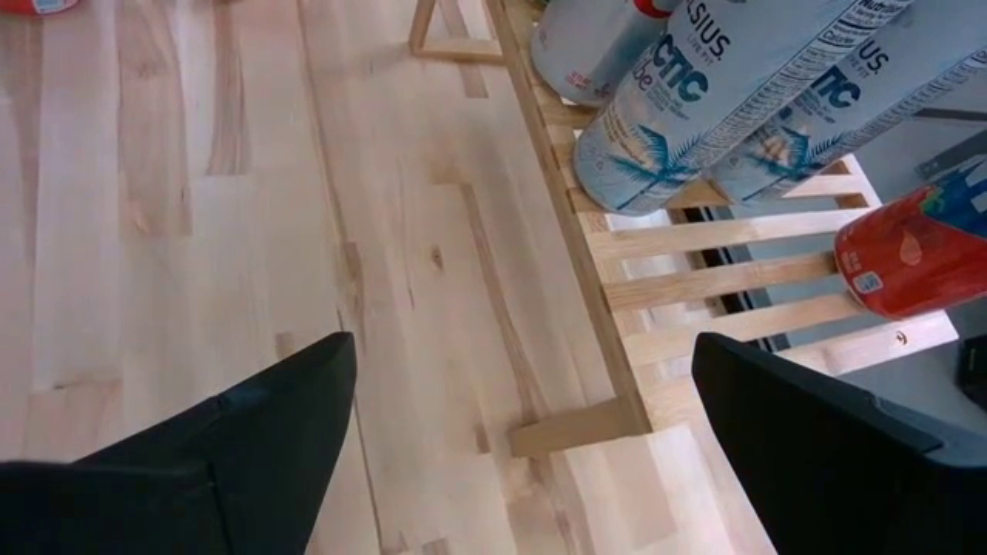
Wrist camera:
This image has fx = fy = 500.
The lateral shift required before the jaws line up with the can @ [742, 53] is 7.4 cm right.
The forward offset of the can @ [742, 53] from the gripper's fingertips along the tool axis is 8.6 cm.
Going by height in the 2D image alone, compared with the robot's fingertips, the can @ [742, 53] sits higher.
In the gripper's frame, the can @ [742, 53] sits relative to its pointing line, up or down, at 6.6 cm up.
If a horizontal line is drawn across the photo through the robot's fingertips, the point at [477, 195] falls above it.
